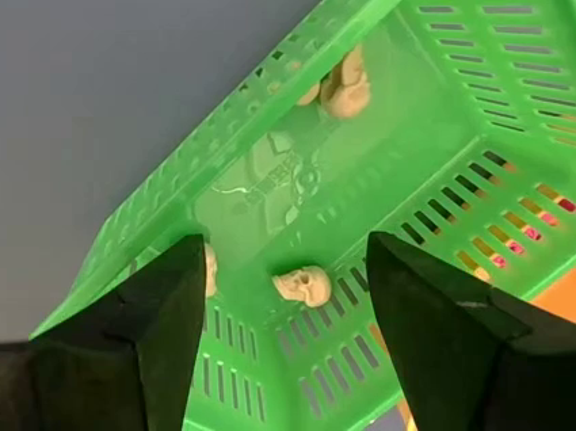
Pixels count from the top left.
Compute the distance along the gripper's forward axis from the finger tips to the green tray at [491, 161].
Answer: Roughly 6.3 cm ahead of the tips.
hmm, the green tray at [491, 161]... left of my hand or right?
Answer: right
